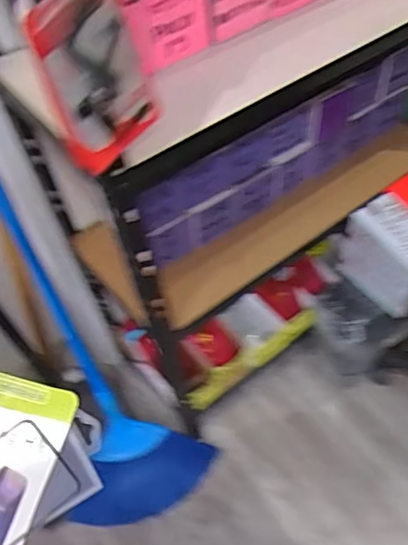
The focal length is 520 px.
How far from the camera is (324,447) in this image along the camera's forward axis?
1205mm

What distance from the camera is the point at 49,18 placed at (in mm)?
434

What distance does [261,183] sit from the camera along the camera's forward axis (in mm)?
995

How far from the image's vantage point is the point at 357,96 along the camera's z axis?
101.2cm

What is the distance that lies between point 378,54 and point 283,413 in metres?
0.84

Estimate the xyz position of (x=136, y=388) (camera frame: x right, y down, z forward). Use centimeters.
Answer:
(-16.1, 30.1, 135.3)

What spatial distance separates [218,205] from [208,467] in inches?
24.44

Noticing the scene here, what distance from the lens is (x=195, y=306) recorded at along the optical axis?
0.90 m

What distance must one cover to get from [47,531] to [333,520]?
2.017 feet

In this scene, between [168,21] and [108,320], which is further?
[108,320]

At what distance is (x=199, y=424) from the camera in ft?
4.11

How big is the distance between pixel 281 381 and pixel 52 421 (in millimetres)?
969

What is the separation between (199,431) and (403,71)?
2.993ft

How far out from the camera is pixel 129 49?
0.51 meters

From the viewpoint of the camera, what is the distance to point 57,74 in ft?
1.51

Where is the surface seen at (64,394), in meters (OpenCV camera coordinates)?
(-0.103, 0.096, 0.418)

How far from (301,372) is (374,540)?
43.3 centimetres

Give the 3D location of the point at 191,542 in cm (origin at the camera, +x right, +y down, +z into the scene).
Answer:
(-2.1, 58.6, 111.0)

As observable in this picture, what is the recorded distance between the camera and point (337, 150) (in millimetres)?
1086
